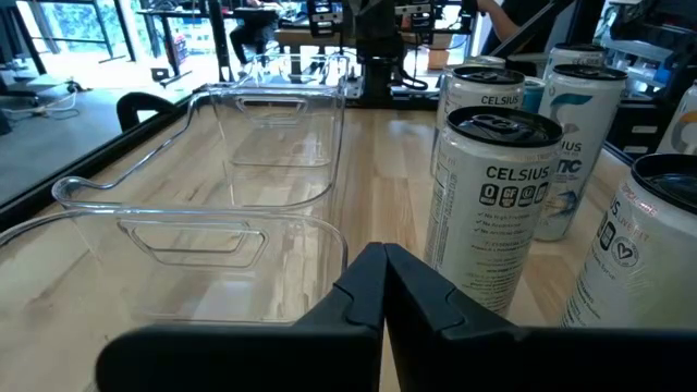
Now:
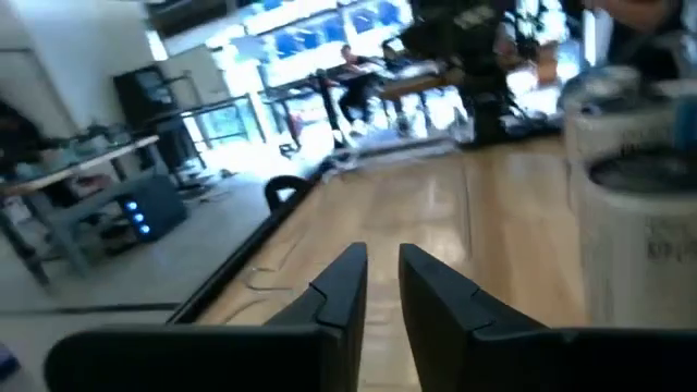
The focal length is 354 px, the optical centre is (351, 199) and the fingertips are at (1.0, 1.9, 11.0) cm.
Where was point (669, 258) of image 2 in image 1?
[495, 201]
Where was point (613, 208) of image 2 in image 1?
[461, 151]
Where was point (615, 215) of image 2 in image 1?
[461, 157]
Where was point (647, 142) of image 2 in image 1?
[499, 106]
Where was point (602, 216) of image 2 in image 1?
[451, 159]
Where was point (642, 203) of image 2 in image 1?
[485, 149]
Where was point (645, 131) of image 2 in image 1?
[499, 98]
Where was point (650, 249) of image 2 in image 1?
[483, 191]
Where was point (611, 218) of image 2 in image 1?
[458, 160]
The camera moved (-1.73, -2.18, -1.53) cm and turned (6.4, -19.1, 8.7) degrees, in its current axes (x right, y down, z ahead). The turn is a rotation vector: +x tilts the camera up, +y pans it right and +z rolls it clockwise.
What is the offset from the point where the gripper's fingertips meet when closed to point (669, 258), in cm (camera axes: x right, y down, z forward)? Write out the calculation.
Same point in image 1: (495, 201)
Lens distortion: small
Corrected for the turn = (495, 201) rotated by (-6.4, 19.1, -8.7) degrees = (663, 209)
Parallax in y = 209 − 258 = -49 px
Pixels from centre = 209 − 199 = 10 px
Depth = (focal length × move down − pixels from centre × move ahead) / parallax = (354 × (-2.18) − 10 × (-1.53)) / (-49) = (-771.72 − (-15.3)) / (-49) = -756.42 / (-49) = 15.4 cm
Right of the camera ≈ 14.0 cm
Down from the camera ≈ 2.6 cm
Offset = (right, down, depth) − fingertips = (14.0, 2.6, 15.4) − (1.0, 1.9, 11.0) = (13.0, 0.7, 4.4) cm
Would the fingertips close on that exact spot? no
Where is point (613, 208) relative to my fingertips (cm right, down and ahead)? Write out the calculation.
Same point in image 1: (461, 151)
Lens distortion: small
Corrected for the turn = (461, 151) rotated by (-6.4, 19.1, -8.7) degrees = (601, 157)
Parallax in y = 157 − 208 = -51 px
Pixels from centre = 157 − 199 = -42 px
Depth = (focal length × move down − pixels from centre × move ahead) / parallax = (354 × (-2.18) − (-42) × (-1.53)) / (-51) = (-771.72 − 64.26) / (-51) = -835.98 / (-51) = 16.4 cm
Right of the camera ≈ 12.3 cm
Down from the camera ≈ 0.4 cm
Offset = (right, down, depth) − fingertips = (12.3, 0.4, 16.4) − (1.0, 1.9, 11.0) = (11.3, -1.5, 5.4) cm
Would the fingertips close on that exact spot? no
